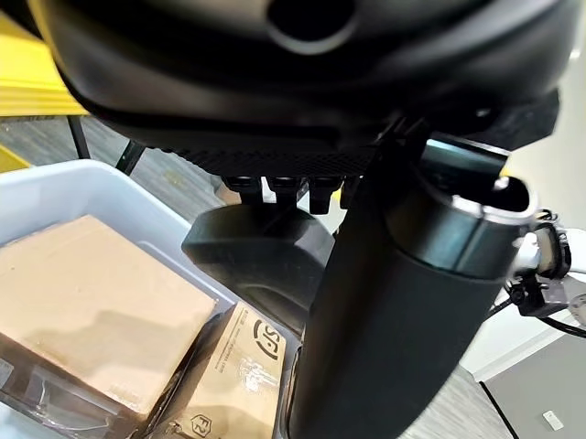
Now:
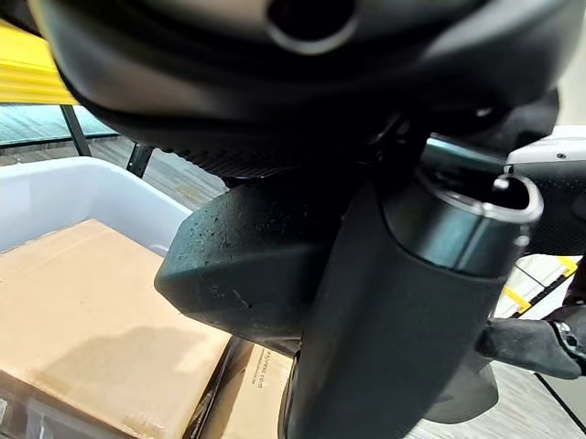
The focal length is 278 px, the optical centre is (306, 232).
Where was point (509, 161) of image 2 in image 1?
hidden
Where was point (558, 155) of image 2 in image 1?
hidden
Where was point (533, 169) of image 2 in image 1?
hidden
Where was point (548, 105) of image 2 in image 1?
on the gripper
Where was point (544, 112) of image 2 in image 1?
on the gripper
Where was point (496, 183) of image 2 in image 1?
on the gripper
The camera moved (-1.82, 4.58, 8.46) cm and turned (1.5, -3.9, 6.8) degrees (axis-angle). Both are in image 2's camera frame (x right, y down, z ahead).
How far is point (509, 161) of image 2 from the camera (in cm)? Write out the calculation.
In image 1: hidden, so can't triangulate
Depth by eye ≈ 14.7 cm
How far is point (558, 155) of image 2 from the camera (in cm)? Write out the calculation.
In image 1: hidden, so can't triangulate
Depth by eye ≈ 14.6 cm
